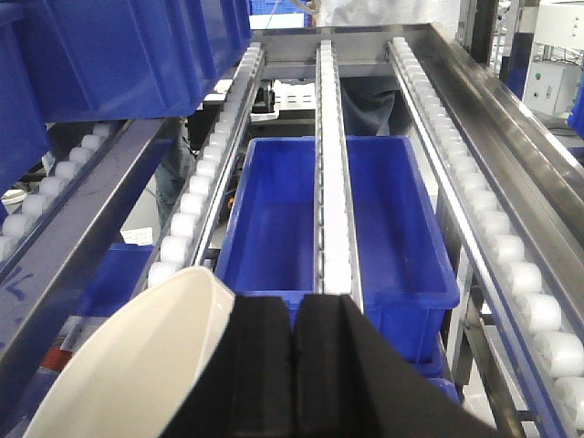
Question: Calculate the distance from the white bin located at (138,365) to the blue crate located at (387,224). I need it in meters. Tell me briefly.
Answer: About 0.692 m, straight-line.

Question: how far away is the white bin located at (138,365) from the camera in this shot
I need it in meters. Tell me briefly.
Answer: 0.275 m or so.

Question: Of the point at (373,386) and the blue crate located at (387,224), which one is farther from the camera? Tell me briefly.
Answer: The blue crate located at (387,224) is further.

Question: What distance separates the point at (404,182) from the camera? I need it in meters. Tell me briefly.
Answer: The camera is 0.875 m from the point at (404,182).

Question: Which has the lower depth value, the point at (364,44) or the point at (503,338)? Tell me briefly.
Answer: The point at (503,338), by the look of it.

